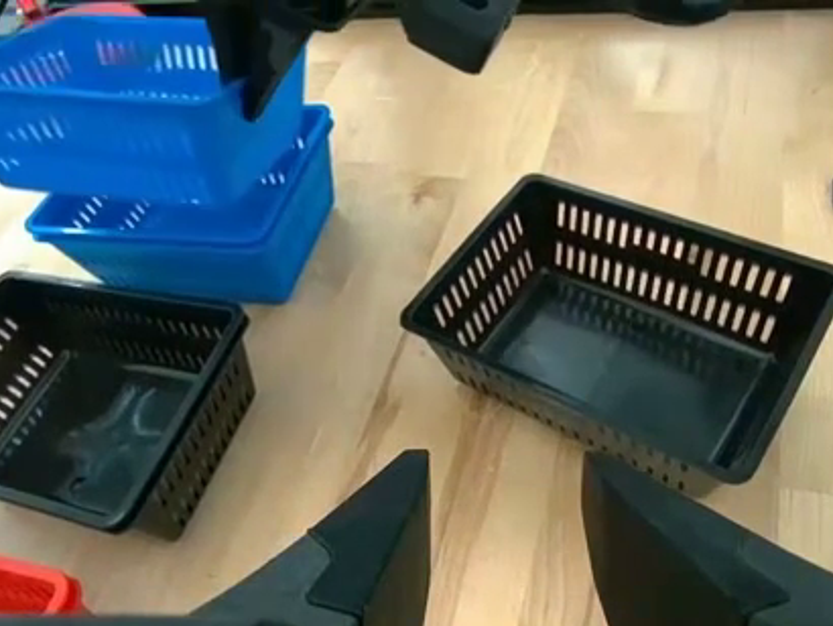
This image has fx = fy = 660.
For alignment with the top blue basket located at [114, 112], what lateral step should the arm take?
Left by 14.9cm.
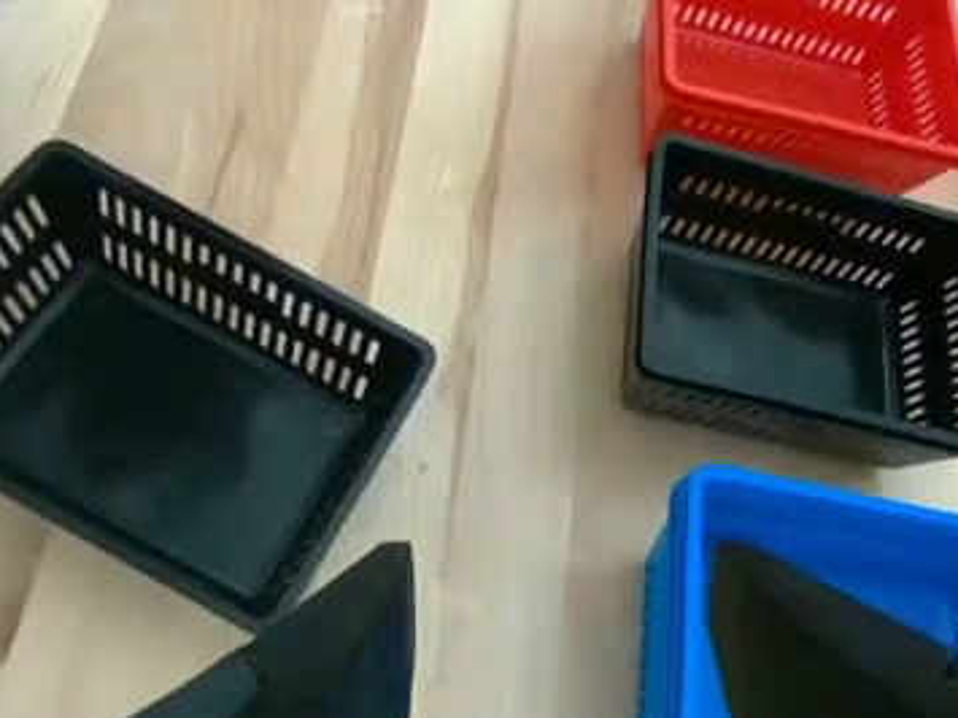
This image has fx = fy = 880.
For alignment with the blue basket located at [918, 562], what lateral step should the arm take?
Right by 15.6cm.
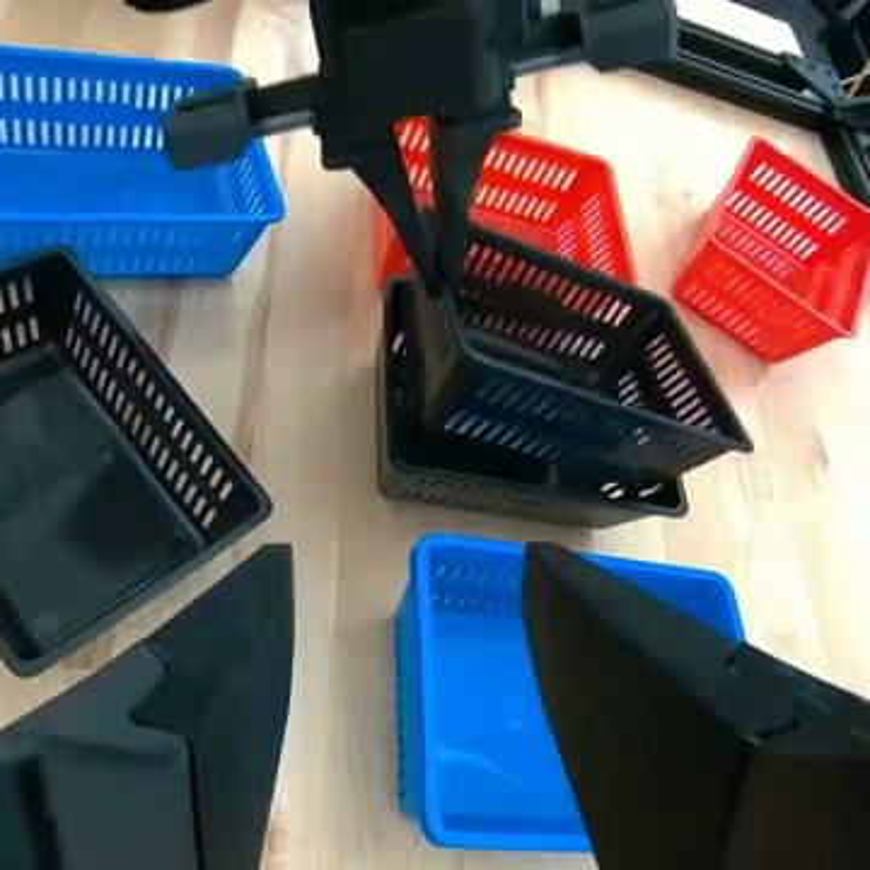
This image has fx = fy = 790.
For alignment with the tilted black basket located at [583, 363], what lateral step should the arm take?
Right by 12.4cm.
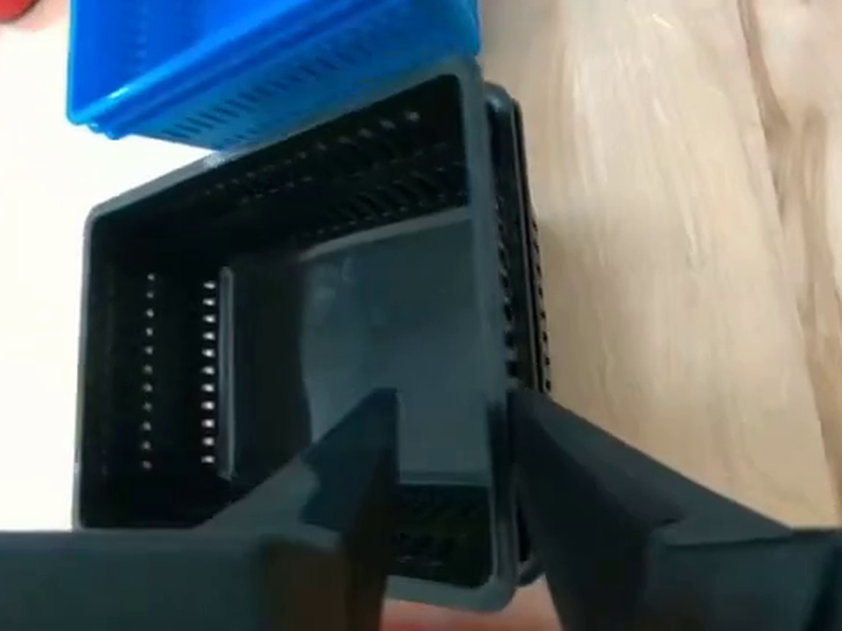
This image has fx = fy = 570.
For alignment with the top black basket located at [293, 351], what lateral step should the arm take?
Left by 5.4cm.
